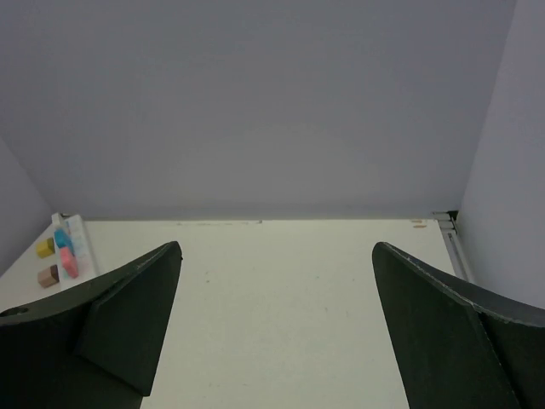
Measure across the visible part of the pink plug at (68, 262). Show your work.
Physical size ≈ 7.5 cm
Endpoints: (61, 248), (76, 277)
Apparent size = √((76 − 61)² + (277 − 248)²) = 33 px
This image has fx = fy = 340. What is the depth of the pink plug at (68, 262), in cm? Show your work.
Depth = focal length × physical size / apparent size = 340 × 7.5 / 33 = 77.3 cm
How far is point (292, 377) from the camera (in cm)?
56.8
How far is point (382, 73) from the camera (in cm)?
65.7
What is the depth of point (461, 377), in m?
0.08
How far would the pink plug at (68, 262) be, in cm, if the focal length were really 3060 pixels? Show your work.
Depth = focal length × physical size / apparent size = 3060 × 7.5 / 33 = 695.5 cm
